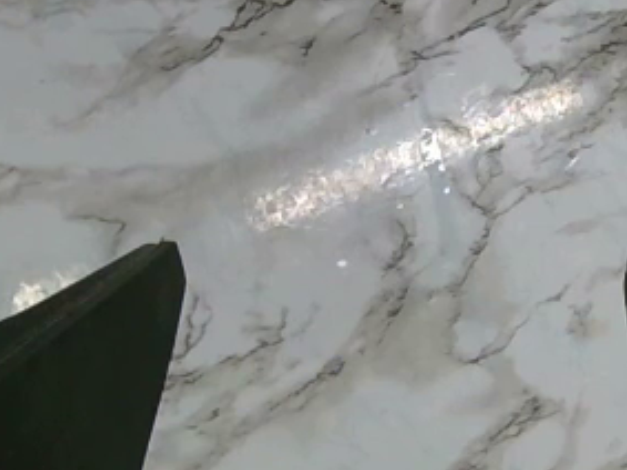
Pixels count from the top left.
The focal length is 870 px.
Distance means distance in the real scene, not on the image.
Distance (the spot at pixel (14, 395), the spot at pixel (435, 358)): 25.6 centimetres.
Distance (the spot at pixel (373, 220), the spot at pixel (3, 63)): 13.2 centimetres.
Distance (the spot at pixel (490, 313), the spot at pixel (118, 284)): 24.0 centimetres.
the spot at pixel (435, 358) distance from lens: 34.1 centimetres.
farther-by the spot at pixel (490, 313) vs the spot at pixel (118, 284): 21.8 centimetres.
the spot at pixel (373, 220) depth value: 31.7 centimetres.
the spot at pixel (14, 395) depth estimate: 10.0 centimetres.
